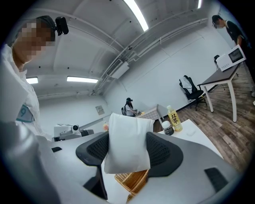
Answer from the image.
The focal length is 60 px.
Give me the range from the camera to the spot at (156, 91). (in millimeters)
Approximately 2223 millimeters
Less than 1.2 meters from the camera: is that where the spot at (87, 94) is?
No
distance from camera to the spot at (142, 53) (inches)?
Approximately 72.7 inches
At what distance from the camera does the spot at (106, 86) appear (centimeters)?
Approximately 339.0 centimeters
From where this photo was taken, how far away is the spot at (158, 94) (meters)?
Approximately 2.213 meters
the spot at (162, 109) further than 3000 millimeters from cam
No
